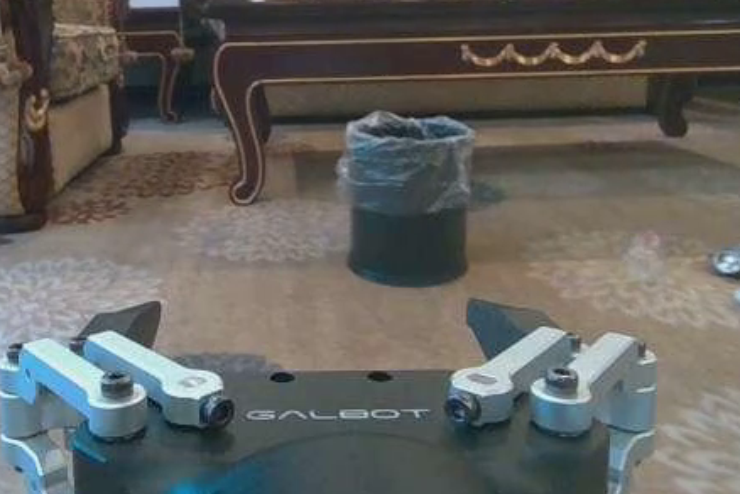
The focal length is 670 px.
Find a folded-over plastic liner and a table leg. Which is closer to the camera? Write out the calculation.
Folded-over plastic liner: pixel (401, 164), depth ≈ 113.4 cm
Table leg: pixel (674, 88), depth ≈ 234.2 cm
Comparison: 113.4 < 234.2
Closer: folded-over plastic liner
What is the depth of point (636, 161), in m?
2.053
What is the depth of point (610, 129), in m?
2.569
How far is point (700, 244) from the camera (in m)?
1.335
